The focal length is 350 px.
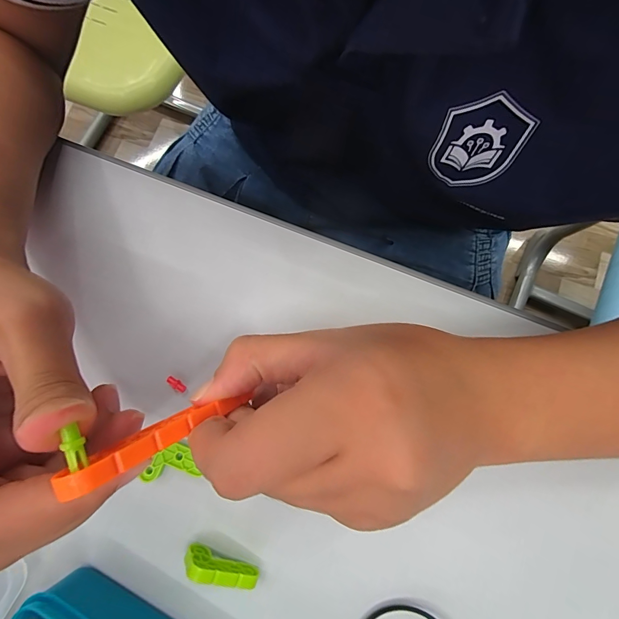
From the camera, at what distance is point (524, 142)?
7.26 inches

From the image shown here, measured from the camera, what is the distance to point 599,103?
0.500 ft

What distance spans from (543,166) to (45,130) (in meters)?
0.305

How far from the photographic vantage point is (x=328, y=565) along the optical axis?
19.3cm

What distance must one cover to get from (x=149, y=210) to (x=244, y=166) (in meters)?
0.189

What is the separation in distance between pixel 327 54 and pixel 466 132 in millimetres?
81

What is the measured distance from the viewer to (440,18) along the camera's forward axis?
12.0 centimetres

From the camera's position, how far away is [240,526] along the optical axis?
0.638ft

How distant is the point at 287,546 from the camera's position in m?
0.195

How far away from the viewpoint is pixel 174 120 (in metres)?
1.015

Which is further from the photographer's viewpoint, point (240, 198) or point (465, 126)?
point (240, 198)

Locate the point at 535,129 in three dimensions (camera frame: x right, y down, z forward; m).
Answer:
(0.114, -0.091, 0.177)

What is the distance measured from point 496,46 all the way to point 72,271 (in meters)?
0.251

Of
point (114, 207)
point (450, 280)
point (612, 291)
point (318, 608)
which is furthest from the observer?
point (612, 291)

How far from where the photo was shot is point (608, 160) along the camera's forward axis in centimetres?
16.4

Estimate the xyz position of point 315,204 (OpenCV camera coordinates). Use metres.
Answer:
(0.007, -0.109, 0.367)

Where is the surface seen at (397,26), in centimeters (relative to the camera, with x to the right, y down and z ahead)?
(3.3, -10.7, 13.3)

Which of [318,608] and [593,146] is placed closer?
[593,146]

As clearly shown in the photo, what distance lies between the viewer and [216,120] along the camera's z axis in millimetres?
423

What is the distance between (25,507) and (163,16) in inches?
9.07

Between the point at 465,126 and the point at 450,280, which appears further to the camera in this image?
the point at 450,280

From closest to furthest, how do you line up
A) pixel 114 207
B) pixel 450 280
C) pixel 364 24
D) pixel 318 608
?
pixel 364 24, pixel 318 608, pixel 114 207, pixel 450 280

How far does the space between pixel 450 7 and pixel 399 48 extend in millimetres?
23
